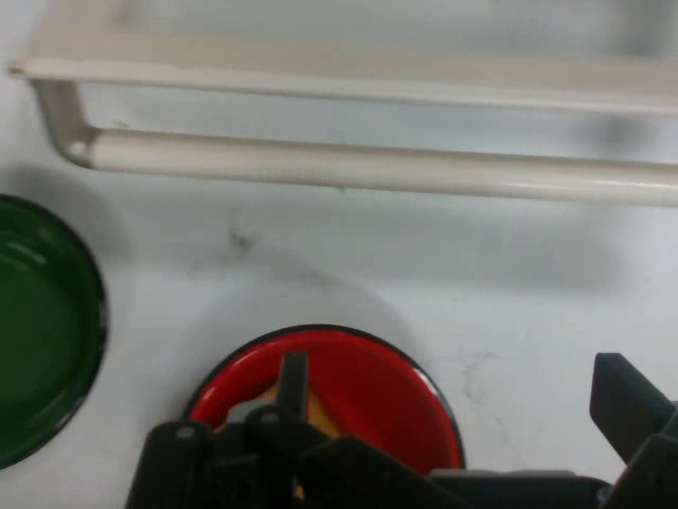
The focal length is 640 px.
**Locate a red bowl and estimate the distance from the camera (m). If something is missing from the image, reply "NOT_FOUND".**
360,383, 0.394 meters

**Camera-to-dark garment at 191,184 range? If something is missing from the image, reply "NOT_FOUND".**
NOT_FOUND

